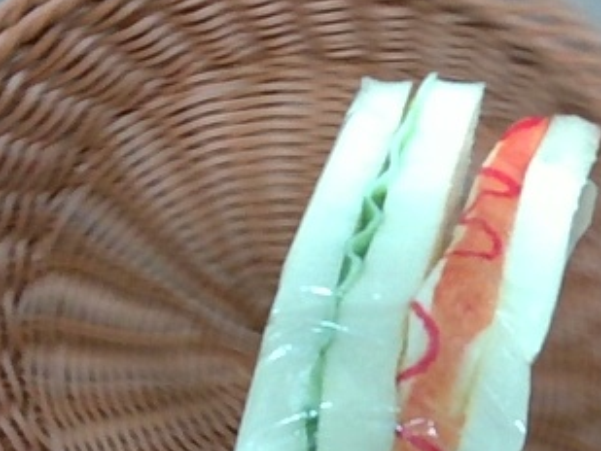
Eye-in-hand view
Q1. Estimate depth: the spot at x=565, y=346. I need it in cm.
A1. Around 26.3 cm

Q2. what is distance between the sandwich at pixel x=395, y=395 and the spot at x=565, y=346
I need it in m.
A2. Around 0.169 m

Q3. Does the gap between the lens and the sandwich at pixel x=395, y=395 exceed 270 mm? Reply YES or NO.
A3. NO

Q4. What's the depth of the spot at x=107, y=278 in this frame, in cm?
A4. Around 29.3 cm

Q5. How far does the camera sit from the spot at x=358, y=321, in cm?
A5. Around 12.3 cm

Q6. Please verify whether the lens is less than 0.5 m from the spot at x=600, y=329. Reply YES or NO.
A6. YES

